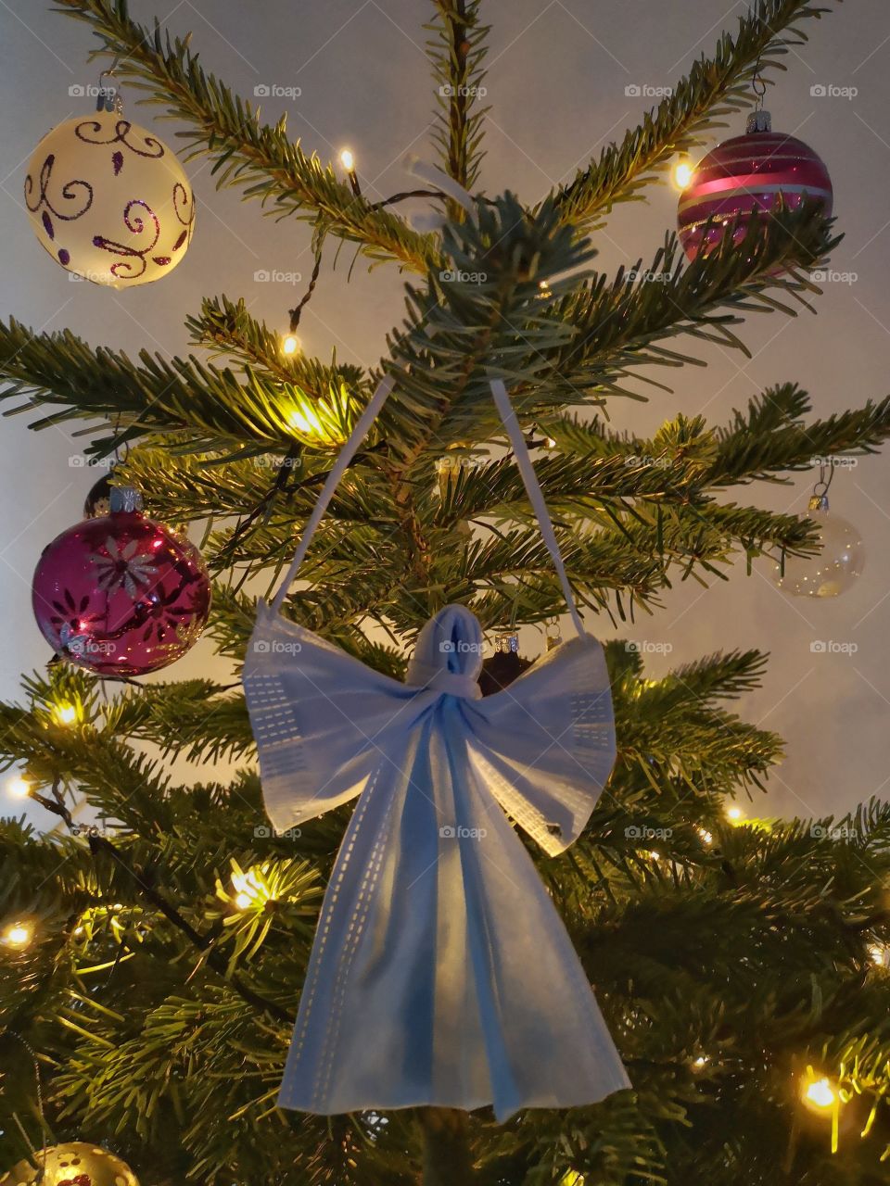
Estimate the distance between the camera and the cream glitter bauble at (109,200). I need it in millimetres. Answer in a sentence.
The depth of the cream glitter bauble at (109,200) is 583 mm.
Next, the distance between the face mask angel ornament at (439,852) and the pink bauble with snowflake at (120,592). I need it in millimetres. Answer in a sentence.
As the crow flies, the face mask angel ornament at (439,852) to the pink bauble with snowflake at (120,592) is 150 mm.
What's the distance to the pink striped bauble at (748,186) from the camera position? I need it in millimetres. Answer in a sentence.
Measured from the camera, the pink striped bauble at (748,186) is 617 mm away.
